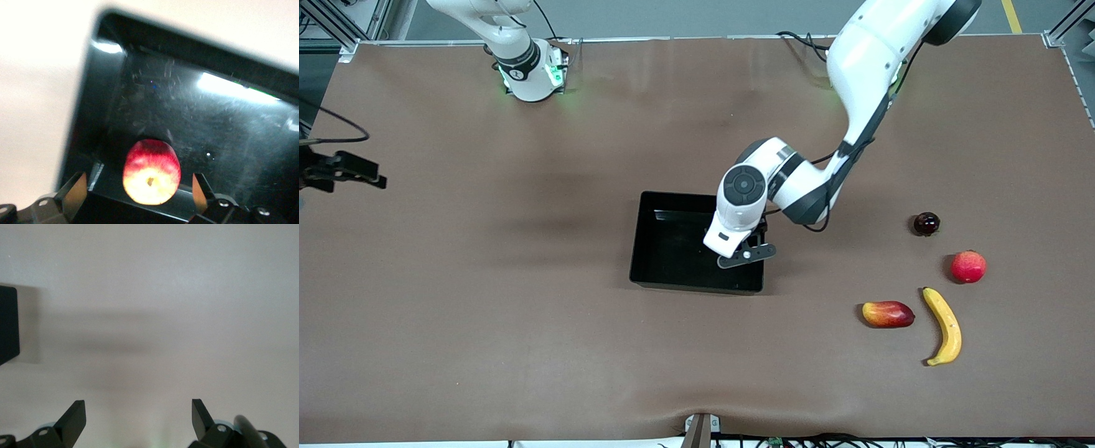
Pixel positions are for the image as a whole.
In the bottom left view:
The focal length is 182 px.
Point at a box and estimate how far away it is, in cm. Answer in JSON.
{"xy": [8, 324], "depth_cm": 53.0}
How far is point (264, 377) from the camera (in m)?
0.581
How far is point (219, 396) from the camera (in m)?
0.602
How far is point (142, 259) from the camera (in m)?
0.520
